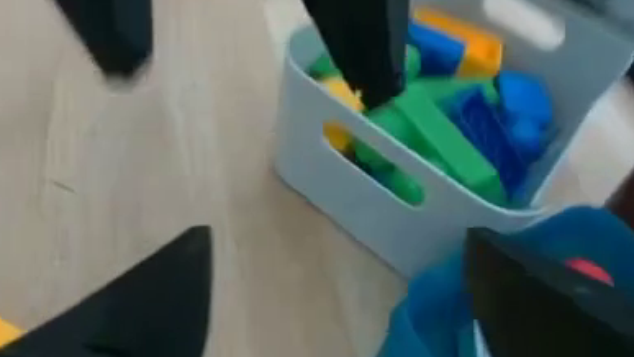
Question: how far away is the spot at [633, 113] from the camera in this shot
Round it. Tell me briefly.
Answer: Maybe 42 cm.

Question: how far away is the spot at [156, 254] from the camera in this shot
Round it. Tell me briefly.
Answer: Maybe 9 cm.

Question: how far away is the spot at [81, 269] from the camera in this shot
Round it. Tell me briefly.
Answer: Maybe 23 cm.

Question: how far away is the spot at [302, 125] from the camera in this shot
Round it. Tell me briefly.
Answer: Maybe 25 cm.

